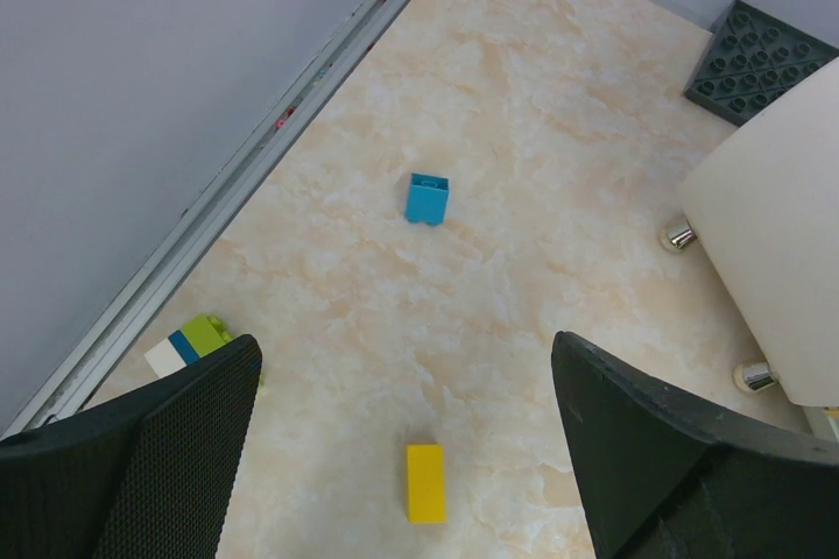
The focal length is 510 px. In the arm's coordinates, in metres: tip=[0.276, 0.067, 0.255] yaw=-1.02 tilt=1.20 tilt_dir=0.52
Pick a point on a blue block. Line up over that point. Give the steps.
Blue block: pixel (427, 197)
Spot straight below the gripper: (377, 410)
Gap right in the picture ~ 0.034 m
Gap up in the picture ~ 0.161 m
Picture right, in the arm's axes = (cos(yaw), sin(yaw)) = (cos(-1.02), sin(-1.02)) = (0.523, -0.852)
Picture up, in the arm's axes = (-sin(yaw), cos(yaw)) = (0.852, 0.523)
Move = gap right * picture right + gap up * picture up = 0.034 * (0.523, -0.852) + 0.161 * (0.852, 0.523) = (0.155, 0.055) m
New position = tip + move = (0.276, 0.067) + (0.155, 0.055) = (0.431, 0.122) m
Distance to move = sqrt(0.155**2 + 0.055**2) = 0.164 m
Lined up already (within 0.02 m)? 0.164 >= 0.02, so no
